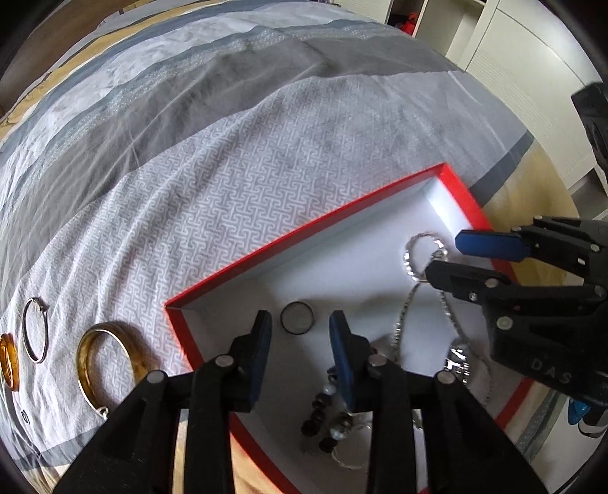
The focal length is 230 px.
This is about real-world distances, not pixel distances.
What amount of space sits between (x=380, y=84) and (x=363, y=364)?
0.288 m

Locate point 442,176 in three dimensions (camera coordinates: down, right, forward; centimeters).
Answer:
(-6.0, 10.8, 14.8)

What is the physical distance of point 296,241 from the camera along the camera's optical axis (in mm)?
124

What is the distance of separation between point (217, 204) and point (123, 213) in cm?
8.6

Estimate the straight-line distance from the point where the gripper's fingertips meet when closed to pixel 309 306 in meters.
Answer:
0.011

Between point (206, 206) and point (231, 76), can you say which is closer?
point (206, 206)

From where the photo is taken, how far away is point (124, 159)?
164mm

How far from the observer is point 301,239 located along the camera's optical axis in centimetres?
12.5

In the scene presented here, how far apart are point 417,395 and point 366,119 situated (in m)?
0.216

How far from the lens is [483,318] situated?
147 mm

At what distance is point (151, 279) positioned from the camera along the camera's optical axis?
0.442 feet

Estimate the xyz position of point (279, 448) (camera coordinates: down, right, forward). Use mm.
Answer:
(121, -13, 108)

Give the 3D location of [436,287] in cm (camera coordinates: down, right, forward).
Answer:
(1.9, 8.2, 12.3)

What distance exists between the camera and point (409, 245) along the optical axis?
157mm

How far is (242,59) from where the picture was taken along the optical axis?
220 millimetres

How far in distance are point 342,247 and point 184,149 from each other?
0.154 m

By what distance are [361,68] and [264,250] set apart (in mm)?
286

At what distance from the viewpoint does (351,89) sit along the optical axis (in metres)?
0.199

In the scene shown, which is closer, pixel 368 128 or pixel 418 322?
pixel 418 322

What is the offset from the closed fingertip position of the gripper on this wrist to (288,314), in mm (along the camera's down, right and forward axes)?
(1, -7, 6)

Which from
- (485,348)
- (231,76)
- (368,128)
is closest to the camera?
(485,348)

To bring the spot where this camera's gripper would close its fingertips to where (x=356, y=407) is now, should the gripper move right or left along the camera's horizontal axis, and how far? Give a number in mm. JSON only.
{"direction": "right", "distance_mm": 19}

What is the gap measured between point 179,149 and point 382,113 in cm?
19.4

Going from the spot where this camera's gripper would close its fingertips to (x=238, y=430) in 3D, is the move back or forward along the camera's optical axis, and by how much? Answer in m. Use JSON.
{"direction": "back", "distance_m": 0.043}

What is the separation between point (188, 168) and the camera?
0.521ft

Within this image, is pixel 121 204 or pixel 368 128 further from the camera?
pixel 368 128

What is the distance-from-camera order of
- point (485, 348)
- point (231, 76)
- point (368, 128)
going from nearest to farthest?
1. point (485, 348)
2. point (368, 128)
3. point (231, 76)
